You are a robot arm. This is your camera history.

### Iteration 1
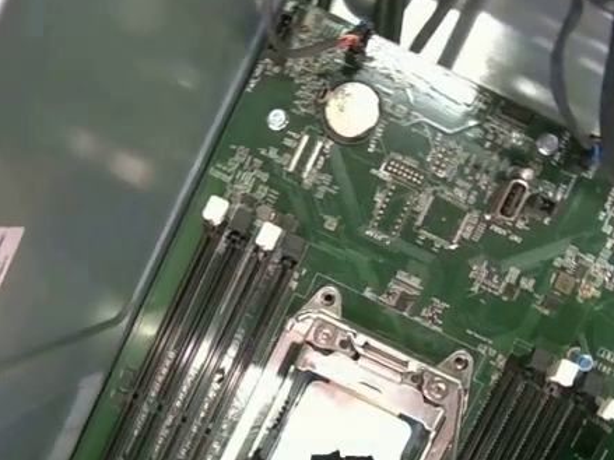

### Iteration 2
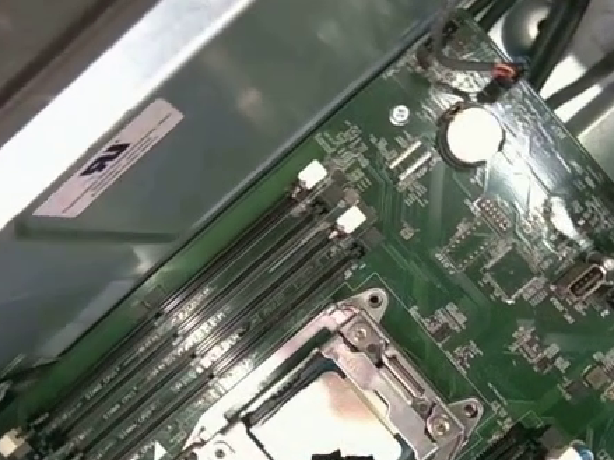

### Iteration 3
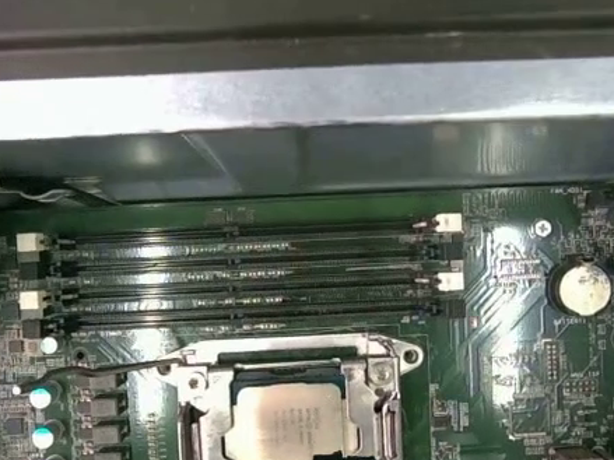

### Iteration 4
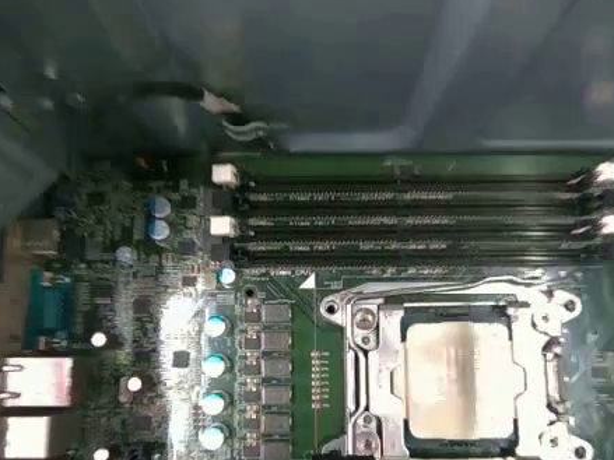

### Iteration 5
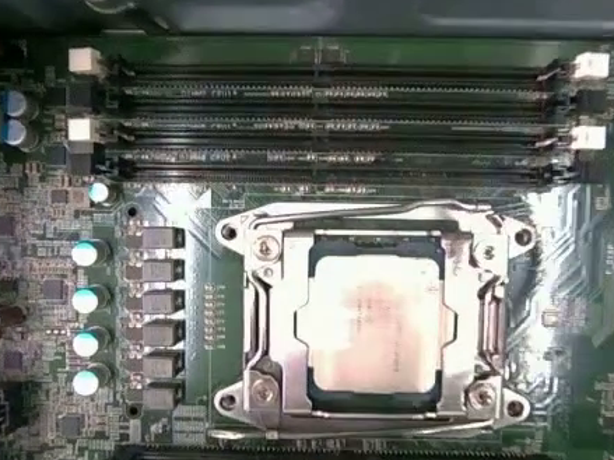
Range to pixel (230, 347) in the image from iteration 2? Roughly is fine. 211mm
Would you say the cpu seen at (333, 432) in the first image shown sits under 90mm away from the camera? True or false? false
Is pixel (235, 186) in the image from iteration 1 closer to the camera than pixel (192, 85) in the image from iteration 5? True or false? false
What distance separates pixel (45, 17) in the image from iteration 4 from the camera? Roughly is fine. 143mm
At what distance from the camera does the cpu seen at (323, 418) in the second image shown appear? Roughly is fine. 203mm
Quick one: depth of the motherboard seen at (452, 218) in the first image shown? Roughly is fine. 210mm
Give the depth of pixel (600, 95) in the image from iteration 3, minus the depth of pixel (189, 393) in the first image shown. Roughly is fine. -144mm
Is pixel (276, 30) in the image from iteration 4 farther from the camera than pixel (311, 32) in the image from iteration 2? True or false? true
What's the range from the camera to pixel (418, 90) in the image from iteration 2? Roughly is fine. 212mm
